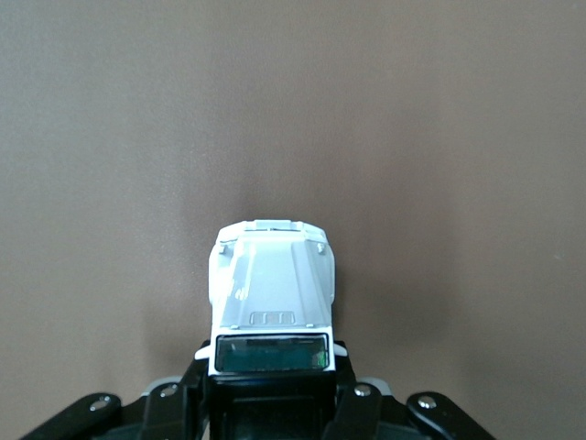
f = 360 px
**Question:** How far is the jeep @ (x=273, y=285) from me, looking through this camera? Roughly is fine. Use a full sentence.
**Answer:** The camera sees the jeep @ (x=273, y=285) at a depth of 13 cm.

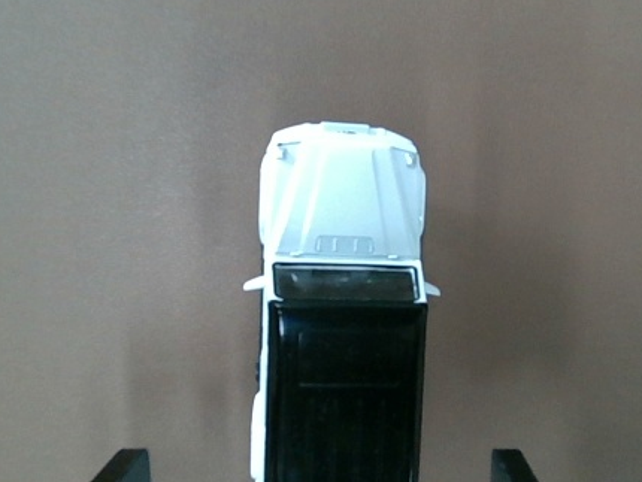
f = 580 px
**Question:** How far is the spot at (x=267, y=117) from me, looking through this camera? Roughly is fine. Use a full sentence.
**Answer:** The camera sees the spot at (x=267, y=117) at a depth of 20 cm.

